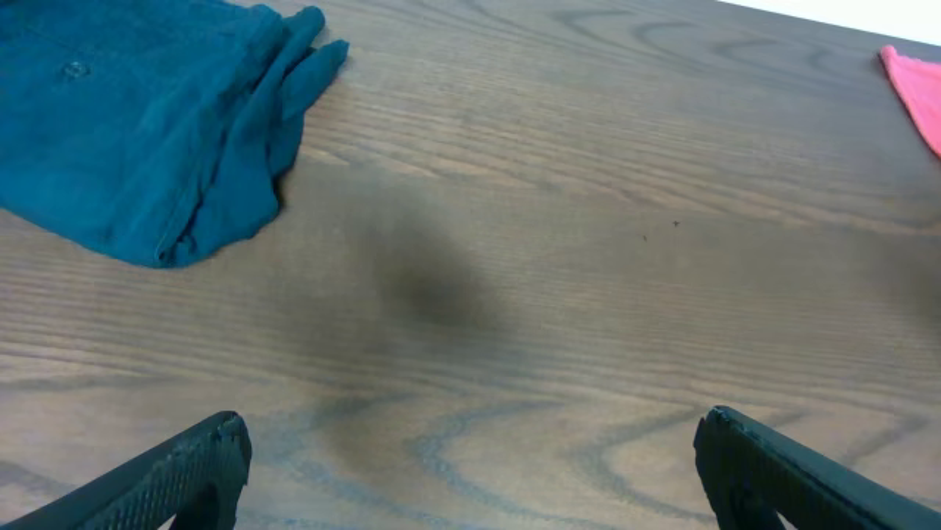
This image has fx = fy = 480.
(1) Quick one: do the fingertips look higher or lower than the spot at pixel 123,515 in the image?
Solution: higher
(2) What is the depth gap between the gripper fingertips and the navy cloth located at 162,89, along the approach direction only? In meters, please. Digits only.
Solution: 0.306
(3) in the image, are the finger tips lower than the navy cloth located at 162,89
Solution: yes
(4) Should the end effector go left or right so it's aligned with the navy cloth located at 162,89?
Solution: left
